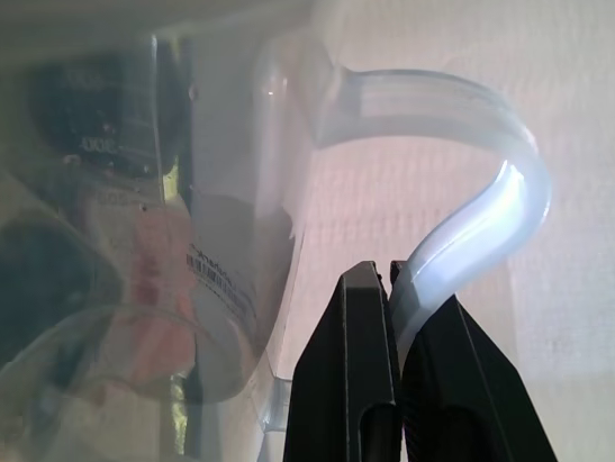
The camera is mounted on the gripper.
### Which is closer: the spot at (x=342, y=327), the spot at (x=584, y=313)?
the spot at (x=342, y=327)

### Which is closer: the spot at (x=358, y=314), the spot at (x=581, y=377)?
the spot at (x=358, y=314)

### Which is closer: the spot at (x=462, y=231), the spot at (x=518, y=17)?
the spot at (x=462, y=231)

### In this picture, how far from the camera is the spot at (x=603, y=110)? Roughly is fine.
194 millimetres

